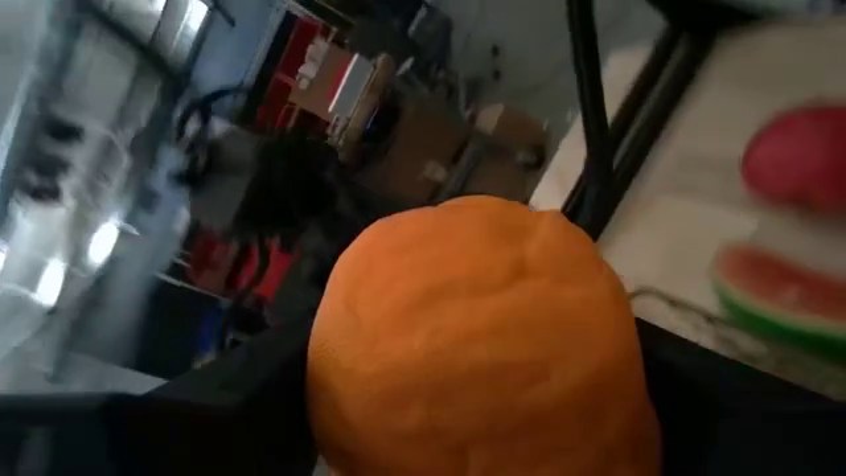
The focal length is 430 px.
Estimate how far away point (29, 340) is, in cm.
366.8
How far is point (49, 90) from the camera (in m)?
3.46
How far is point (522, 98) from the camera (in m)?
2.84
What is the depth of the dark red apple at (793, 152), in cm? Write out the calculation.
Physical size ≈ 6.9 cm
Edges: (793, 110), (793, 205)
Size in the image = 205 − 110 = 95 px
Depth = focal length × physical size / size in the image = 430 × 6.9 / 95 = 31.2 cm
